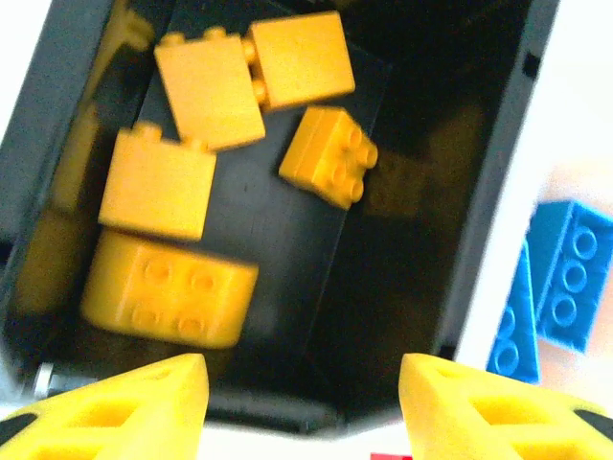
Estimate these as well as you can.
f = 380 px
Question: What advance is still needed to bring the fingertips level with the black bin at (402, 241)?
Answer: 4.9cm

Question: Tell me the up/down offset of the black bin at (402, 241) relative to the end effector's line of sight in the wrist image.
Answer: 1.2cm up

Question: My camera shows the white bin at (584, 96); should I move up or down in this frame to point straight at it?
Answer: up

Question: The black bin at (402, 241), relative to the gripper: left side or right side?
Answer: right

Question: how much further forward from the gripper tips to the white bin at (584, 96)
Answer: 13.6cm

Question: So is the white bin at (584, 96) left of the fingers, or right of them?
Answer: right

